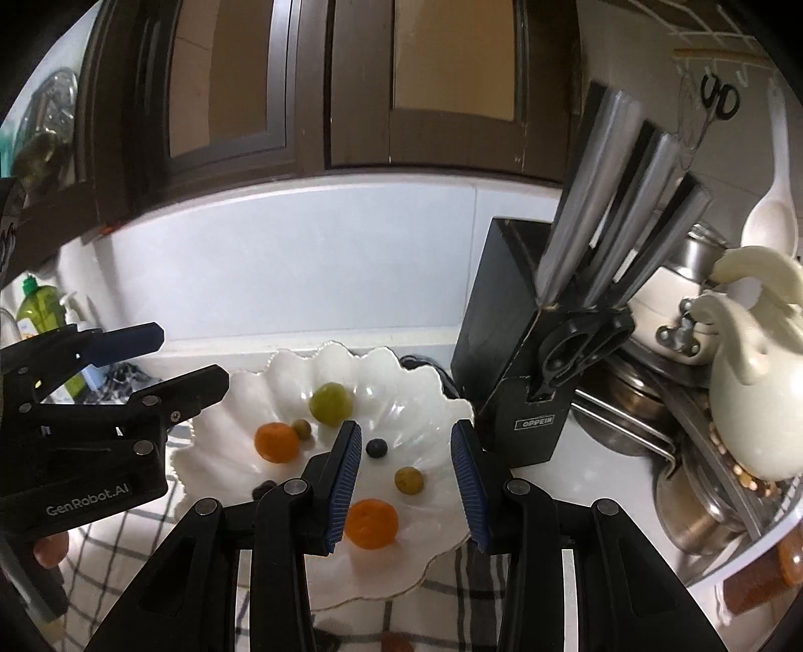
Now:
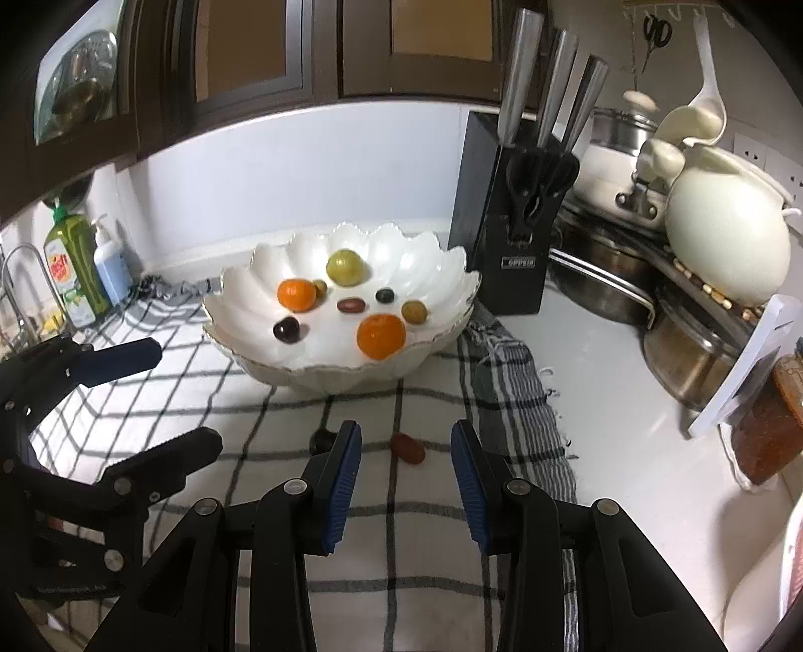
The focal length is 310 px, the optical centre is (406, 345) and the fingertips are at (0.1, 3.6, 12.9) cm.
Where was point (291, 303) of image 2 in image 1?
[271, 454]
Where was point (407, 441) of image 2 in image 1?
[396, 641]
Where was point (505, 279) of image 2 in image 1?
[517, 436]
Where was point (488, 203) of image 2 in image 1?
[508, 368]
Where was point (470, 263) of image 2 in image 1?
[478, 416]
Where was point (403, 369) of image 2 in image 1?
[393, 588]
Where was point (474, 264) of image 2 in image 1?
[482, 420]
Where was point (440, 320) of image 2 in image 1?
[438, 499]
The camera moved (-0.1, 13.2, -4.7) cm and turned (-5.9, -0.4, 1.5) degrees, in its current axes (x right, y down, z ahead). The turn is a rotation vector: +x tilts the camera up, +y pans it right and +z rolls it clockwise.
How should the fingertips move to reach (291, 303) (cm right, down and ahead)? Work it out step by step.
Match in image 1: (271, 454)
Lens distortion: too large to triangulate
Estimated depth ~ 33.1 cm
Right of the camera ~ -12.9 cm
Down from the camera ~ -4.7 cm
From the fingertips = (right, down, depth) - fingertips = (-12.9, -4.7, 33.1) - (0.1, 3.6, 12.9) = (-13.0, -8.3, 20.2) cm
If I closed now, would that point be between the fingertips? no
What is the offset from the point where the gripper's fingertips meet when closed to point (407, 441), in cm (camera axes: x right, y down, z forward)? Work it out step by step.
Match in image 1: (396, 641)
Lens distortion: too large to triangulate
Estimated depth ~ 21.7 cm
Right of the camera ~ 0.1 cm
Down from the camera ~ 7.0 cm
From the fingertips = (right, down, depth) - fingertips = (0.1, 7.0, 21.7) - (0.1, 3.6, 12.9) = (0.0, 3.4, 8.8) cm
If I closed now, would that point be between the fingertips? no
